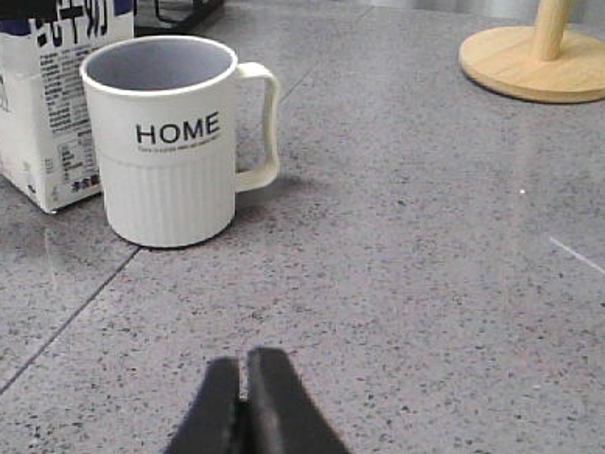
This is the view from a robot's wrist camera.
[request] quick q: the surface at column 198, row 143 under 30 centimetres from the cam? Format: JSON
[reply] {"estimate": false}
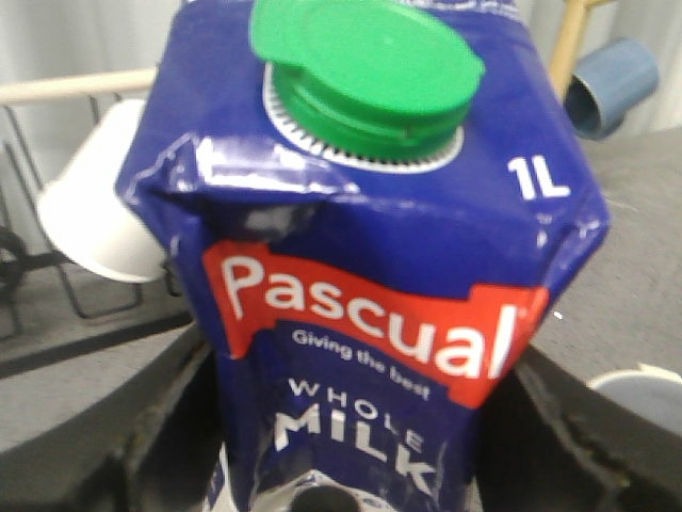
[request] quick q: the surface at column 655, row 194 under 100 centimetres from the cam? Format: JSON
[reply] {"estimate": true}
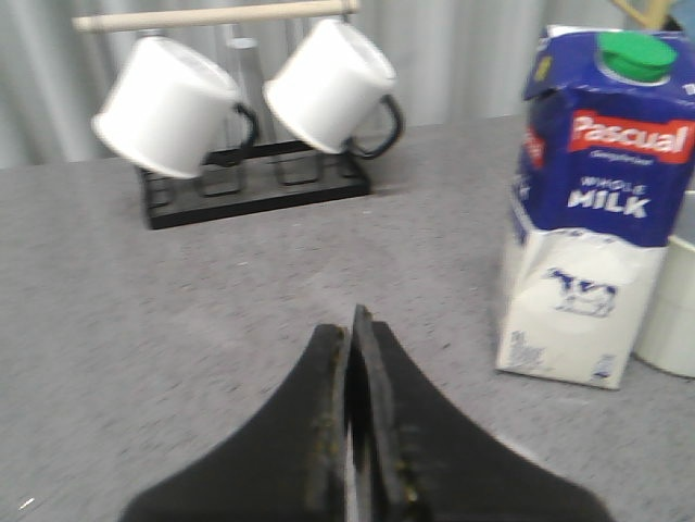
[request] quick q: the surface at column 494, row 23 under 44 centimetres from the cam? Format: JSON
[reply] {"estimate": false}
